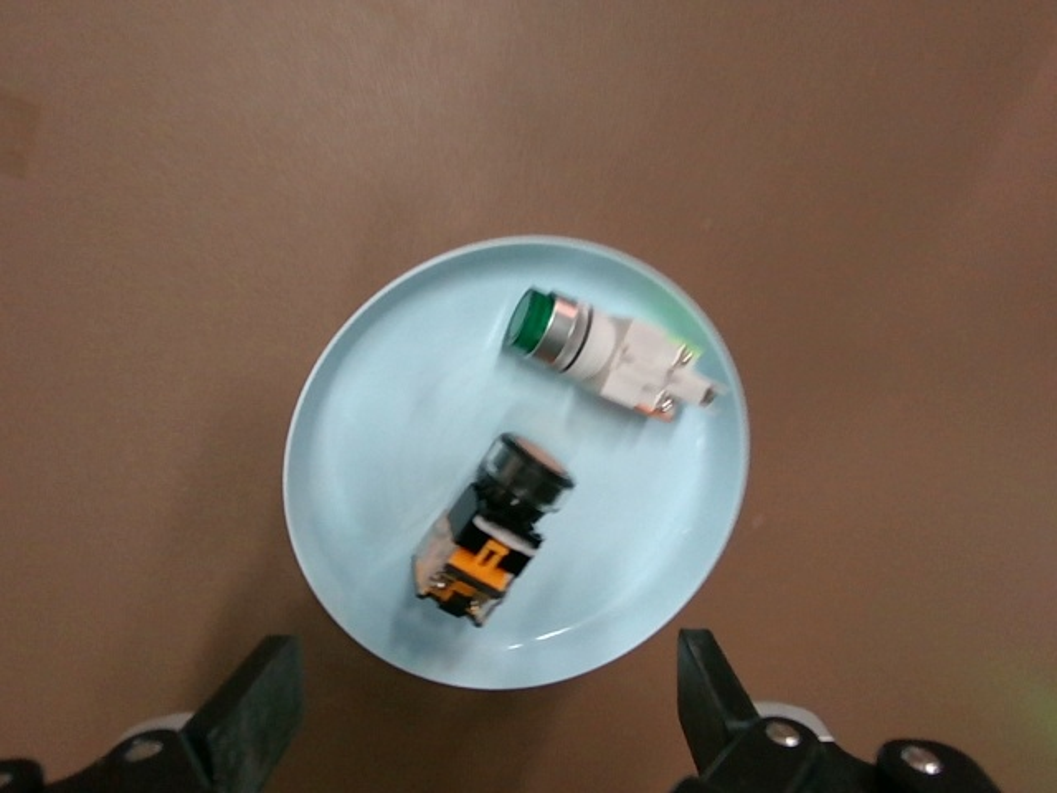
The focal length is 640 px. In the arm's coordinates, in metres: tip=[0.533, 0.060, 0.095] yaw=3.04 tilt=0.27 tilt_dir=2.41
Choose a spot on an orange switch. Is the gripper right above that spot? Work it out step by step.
Orange switch: at (494, 534)
Going straight down, the gripper lands at: (461, 529)
Error right in the image ≈ 0.011 m
Error up in the image ≈ -0.002 m
Image right, in the arm's axes = (cos(yaw), sin(yaw)) = (cos(3.04), sin(3.04)) = (-0.995, 0.101)
Image up, in the arm's axes = (-sin(yaw), cos(yaw)) = (-0.101, -0.995)
Move = error right * image right + error up * image up = 0.011 * (-0.995, 0.101) + (-0.002) * (-0.101, -0.995) = (-0.011, 0.003) m
New position = tip + move = (0.533, 0.060) + (-0.011, 0.003) = (0.522, 0.063) m
Length of the move = sqrt((-0.011)^2 + 0.003^2) = 0.011 m
Lined up (within 0.02 m)? 0.011 < 0.02, so yes
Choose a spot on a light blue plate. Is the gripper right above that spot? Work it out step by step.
Light blue plate: at (365, 446)
Going straight down, the gripper lands at: (461, 529)
Error right in the image ≈ -0.033 m
Error up in the image ≈ 0.025 m
Image right, in the arm's axes = (cos(yaw), sin(yaw)) = (cos(3.04), sin(3.04)) = (-0.995, 0.101)
Image up, in the arm's axes = (-sin(yaw), cos(yaw)) = (-0.101, -0.995)
Move = error right * image right + error up * image up = -0.033 * (-0.995, 0.101) + 0.025 * (-0.101, -0.995) = (0.030, -0.028) m
New position = tip + move = (0.533, 0.060) + (0.030, -0.028) = (0.563, 0.032) m
Length of the move = sqrt(0.030^2 + (-0.028)^2) = 0.041 m
Lined up (within 0.02 m)? 0.041 >= 0.02, so no
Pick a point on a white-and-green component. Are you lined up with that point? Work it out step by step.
White-and-green component: at (611, 351)
Going straight down, the gripper lands at: (461, 529)
Error right in the image ≈ 0.057 m
Error up in the image ≈ 0.061 m
Image right, in the arm's axes = (cos(yaw), sin(yaw)) = (cos(3.04), sin(3.04)) = (-0.995, 0.101)
Image up, in the arm's axes = (-sin(yaw), cos(yaw)) = (-0.101, -0.995)
Move = error right * image right + error up * image up = 0.057 * (-0.995, 0.101) + 0.061 * (-0.101, -0.995) = (-0.063, -0.055) m
New position = tip + move = (0.533, 0.060) + (-0.063, -0.055) = (0.470, 0.005) m
Length of the move = sqrt((-0.063)^2 + (-0.055)^2) = 0.084 m
Lined up (within 0.02 m)? 0.084 >= 0.02, so no
